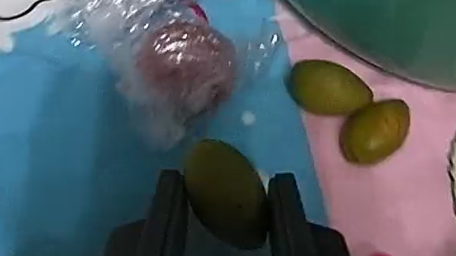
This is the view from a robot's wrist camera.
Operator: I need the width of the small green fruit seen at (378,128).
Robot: Approximately 1.9 centimeters.
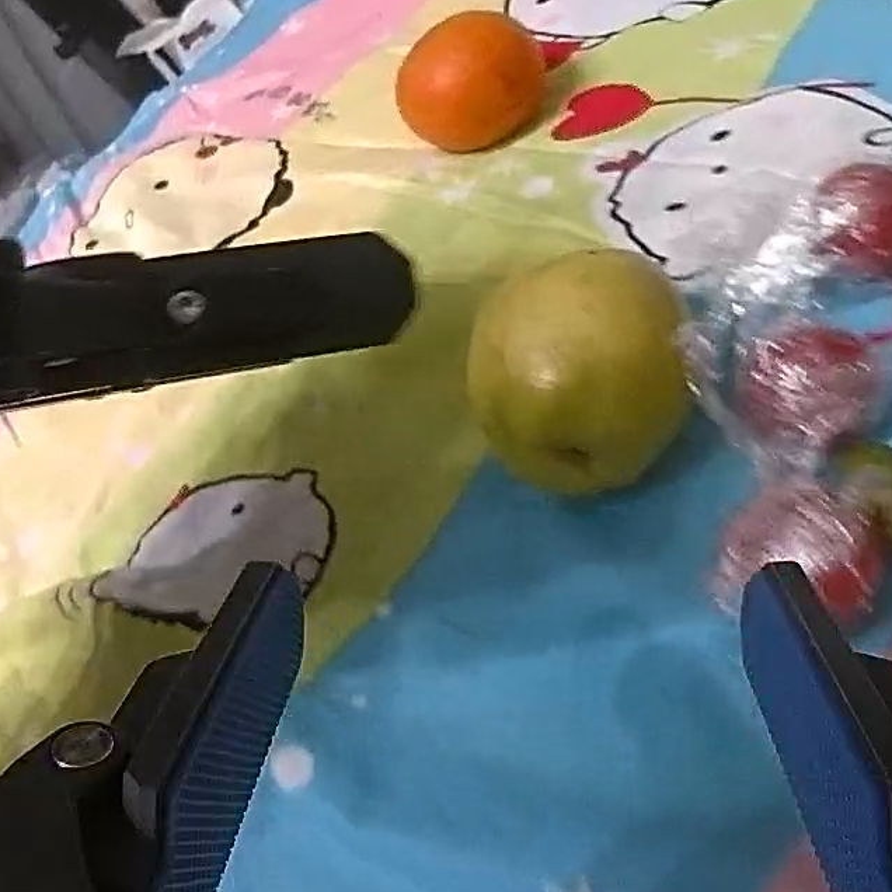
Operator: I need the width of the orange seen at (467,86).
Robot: Approximately 6.3 centimeters.
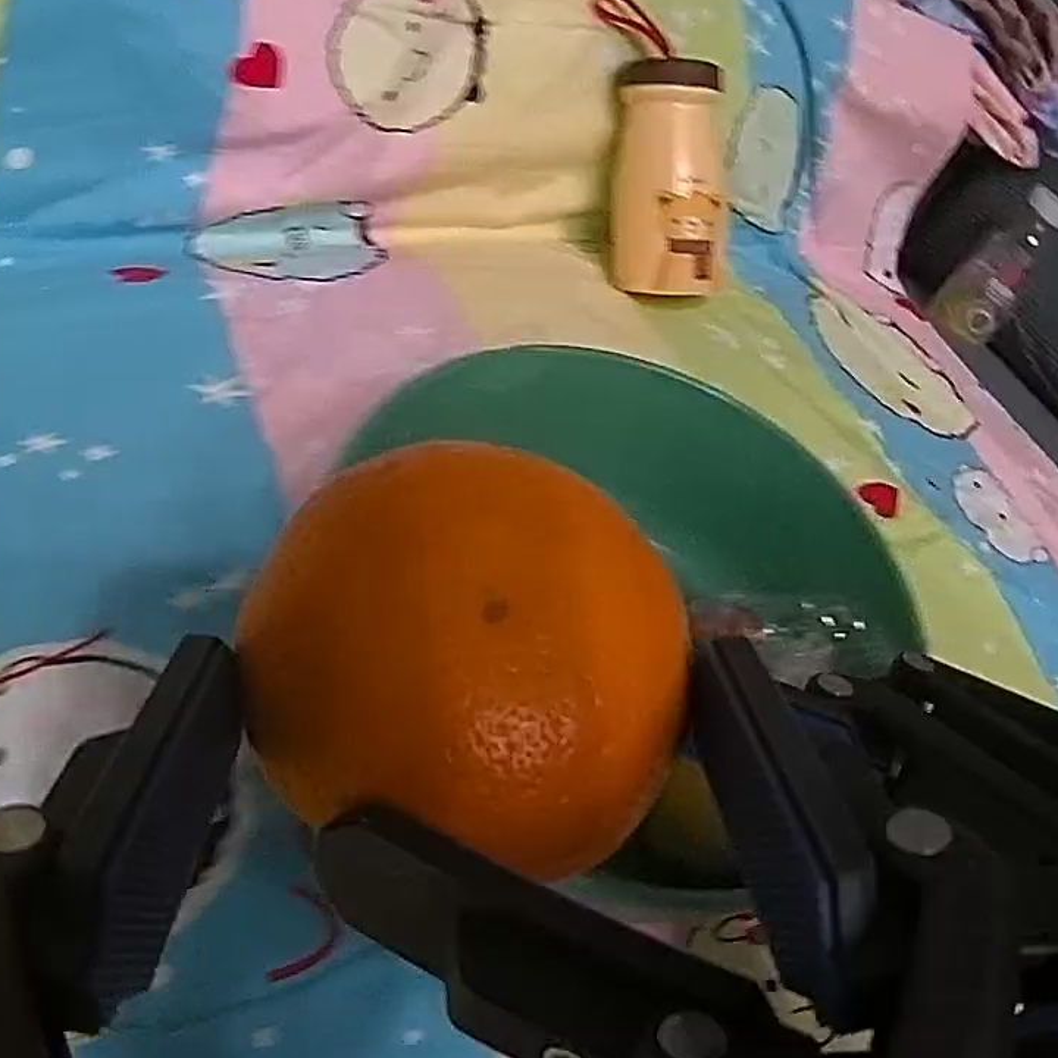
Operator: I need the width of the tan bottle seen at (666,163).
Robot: Approximately 6.5 centimeters.
